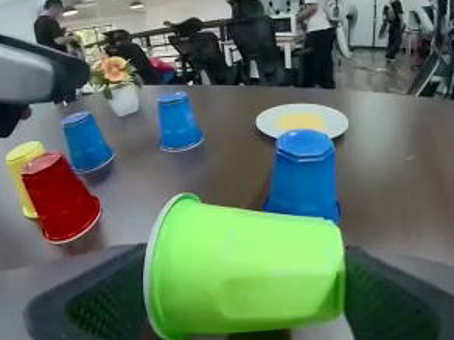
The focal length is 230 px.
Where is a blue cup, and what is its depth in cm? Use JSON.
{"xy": [302, 190], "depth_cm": 18.0}
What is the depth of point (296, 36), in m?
2.30
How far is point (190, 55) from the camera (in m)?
2.03
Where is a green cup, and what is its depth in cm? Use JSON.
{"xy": [223, 269], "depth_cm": 7.8}
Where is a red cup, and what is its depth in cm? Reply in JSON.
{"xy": [67, 208], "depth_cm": 19.4}
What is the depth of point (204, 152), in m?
0.34
